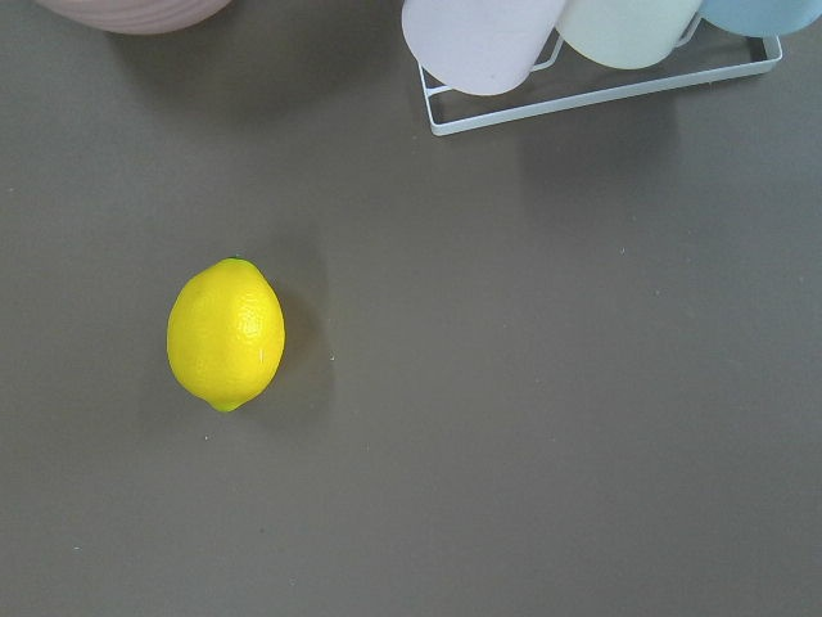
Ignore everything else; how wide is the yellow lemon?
7.2 cm
